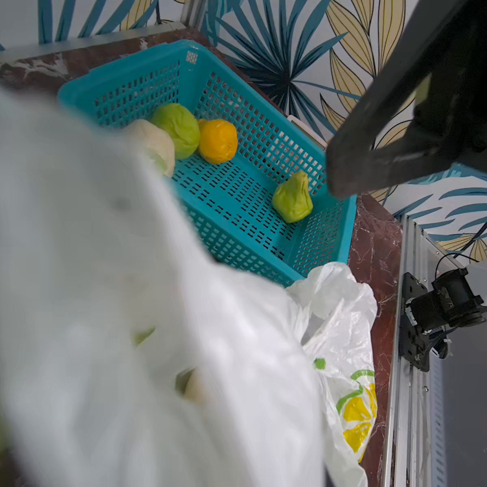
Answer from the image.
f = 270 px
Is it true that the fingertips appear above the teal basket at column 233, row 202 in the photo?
no

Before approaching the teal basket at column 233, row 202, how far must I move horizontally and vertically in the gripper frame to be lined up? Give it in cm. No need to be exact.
left by 8 cm; down by 6 cm

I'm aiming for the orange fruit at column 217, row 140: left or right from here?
left

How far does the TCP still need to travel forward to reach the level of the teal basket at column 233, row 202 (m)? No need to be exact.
0.37 m

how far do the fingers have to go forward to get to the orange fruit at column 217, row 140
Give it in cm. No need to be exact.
38 cm

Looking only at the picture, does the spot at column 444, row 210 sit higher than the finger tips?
yes

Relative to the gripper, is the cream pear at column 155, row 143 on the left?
yes

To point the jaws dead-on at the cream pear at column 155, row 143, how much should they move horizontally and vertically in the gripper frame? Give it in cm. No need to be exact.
left by 16 cm; up by 4 cm

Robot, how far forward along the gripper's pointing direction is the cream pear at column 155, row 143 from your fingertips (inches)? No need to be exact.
11 in

